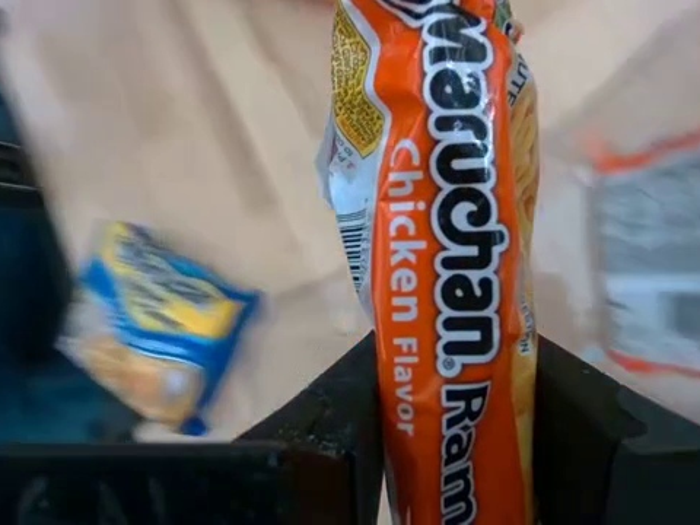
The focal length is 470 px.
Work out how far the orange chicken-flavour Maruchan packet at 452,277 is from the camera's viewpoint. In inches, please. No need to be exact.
3
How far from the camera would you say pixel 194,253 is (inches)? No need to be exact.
15
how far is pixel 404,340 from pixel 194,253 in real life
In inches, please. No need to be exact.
13
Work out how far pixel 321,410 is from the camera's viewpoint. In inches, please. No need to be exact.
3
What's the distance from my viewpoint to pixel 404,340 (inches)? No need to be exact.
3
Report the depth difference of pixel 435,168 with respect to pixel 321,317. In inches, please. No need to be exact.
-10
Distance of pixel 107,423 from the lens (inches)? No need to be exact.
15
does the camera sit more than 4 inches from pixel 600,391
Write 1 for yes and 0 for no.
0
